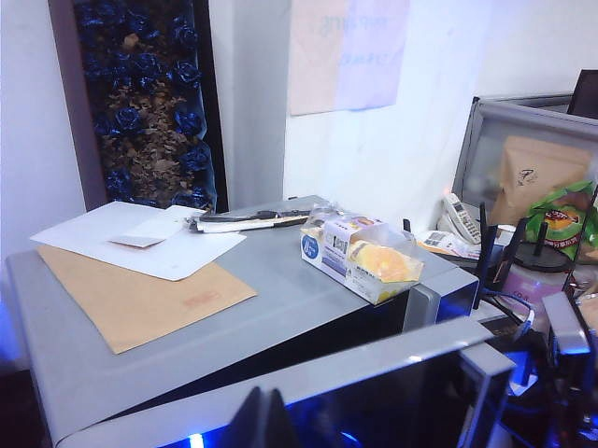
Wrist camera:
Query: does the gripper need to shift left to line up with the brown envelope at (x=134, y=307)
Result: yep
Query: If the hand keeps moving straight where it points, how far until the fingertips are level with the brown envelope at (x=134, y=307)? No need to be exact.
Result: I'd say 25 cm.
